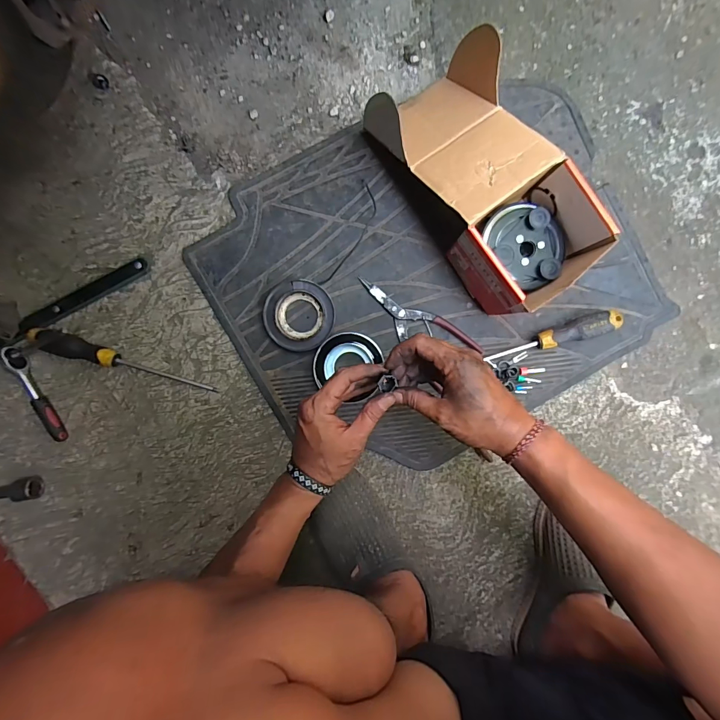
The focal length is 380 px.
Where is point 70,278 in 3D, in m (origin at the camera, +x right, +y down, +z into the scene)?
(-0.404, -0.114, 0.537)

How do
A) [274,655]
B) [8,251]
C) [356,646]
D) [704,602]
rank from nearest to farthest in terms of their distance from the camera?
1. [274,655]
2. [356,646]
3. [704,602]
4. [8,251]

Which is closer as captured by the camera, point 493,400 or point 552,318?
point 493,400

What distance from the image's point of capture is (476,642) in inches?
20.64

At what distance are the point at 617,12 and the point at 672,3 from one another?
77mm

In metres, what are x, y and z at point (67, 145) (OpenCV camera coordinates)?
(-0.394, -0.289, 0.518)

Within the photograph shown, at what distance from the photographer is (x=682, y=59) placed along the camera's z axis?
1.735 ft

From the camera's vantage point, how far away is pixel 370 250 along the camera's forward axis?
53.5 cm

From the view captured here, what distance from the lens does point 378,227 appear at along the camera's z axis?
1.746 ft

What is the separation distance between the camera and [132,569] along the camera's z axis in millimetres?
564

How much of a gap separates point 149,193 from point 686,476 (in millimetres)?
886

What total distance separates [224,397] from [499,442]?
38.2cm

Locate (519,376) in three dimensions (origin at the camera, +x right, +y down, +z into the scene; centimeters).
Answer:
(22.3, 2.3, 53.9)

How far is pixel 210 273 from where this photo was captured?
53.6 centimetres

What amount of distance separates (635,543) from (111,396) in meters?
0.628

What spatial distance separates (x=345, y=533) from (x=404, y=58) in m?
0.640

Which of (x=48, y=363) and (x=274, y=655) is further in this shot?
(x=48, y=363)

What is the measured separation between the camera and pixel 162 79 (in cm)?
53.1

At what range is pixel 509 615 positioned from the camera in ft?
1.726

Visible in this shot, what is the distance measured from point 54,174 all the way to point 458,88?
1.830ft

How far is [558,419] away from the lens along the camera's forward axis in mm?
558

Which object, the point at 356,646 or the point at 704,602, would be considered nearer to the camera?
the point at 356,646

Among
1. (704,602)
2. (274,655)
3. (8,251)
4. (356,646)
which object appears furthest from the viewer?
(8,251)
